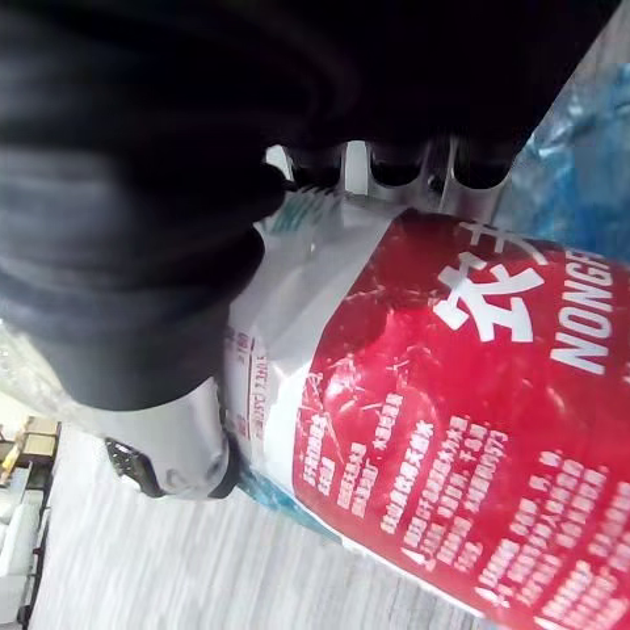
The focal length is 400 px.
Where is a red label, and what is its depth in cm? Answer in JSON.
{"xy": [529, 425], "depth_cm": 5.2}
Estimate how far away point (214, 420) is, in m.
0.068
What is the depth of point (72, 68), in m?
0.031
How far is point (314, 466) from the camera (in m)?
0.065
